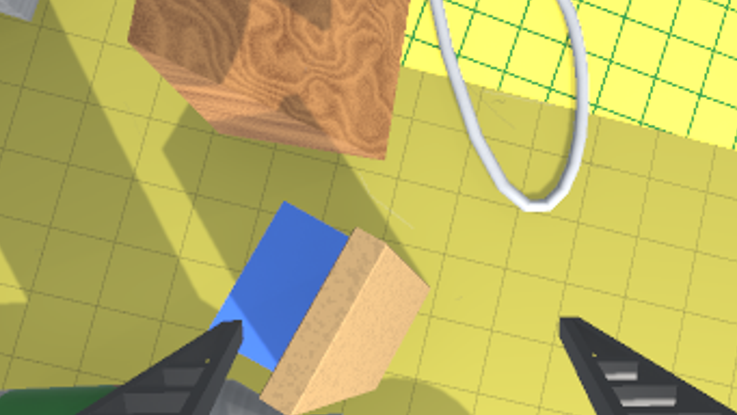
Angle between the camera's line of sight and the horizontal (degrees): 84
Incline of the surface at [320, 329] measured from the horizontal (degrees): 12
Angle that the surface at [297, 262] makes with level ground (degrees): 0
